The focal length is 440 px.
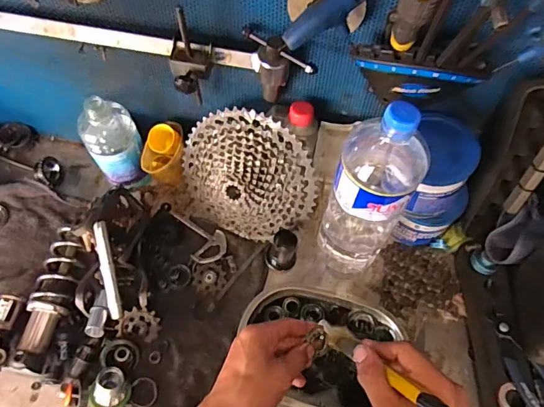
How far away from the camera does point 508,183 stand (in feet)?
1.898

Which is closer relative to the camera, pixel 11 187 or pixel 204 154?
pixel 204 154

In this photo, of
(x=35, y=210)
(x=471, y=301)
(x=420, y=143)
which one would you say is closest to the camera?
(x=420, y=143)

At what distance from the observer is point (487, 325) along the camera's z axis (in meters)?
0.577

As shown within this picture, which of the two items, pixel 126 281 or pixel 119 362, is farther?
pixel 126 281

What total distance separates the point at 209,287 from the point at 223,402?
231 mm

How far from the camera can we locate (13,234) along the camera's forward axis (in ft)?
2.177

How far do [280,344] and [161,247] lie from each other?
0.253m

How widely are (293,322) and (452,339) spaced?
9.98 inches

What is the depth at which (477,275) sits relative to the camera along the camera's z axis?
24.29 inches

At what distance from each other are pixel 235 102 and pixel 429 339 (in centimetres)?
41.7

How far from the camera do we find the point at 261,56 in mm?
497

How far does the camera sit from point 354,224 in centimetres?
65.5

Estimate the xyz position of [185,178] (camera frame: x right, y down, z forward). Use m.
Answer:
(-0.128, -0.037, 0.655)

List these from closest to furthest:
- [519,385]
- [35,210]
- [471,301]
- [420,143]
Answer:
1. [420,143]
2. [519,385]
3. [471,301]
4. [35,210]

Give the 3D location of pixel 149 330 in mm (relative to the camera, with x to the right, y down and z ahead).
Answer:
(-161, 167, 583)

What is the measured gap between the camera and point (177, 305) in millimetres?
610

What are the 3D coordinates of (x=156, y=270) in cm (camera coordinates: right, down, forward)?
(-16.2, 9.4, 62.4)

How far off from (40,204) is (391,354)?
0.562 metres

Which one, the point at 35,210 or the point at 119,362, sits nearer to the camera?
the point at 119,362

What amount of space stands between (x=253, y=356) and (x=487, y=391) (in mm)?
309

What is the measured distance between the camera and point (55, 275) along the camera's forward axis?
594 millimetres

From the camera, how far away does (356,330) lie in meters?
0.600
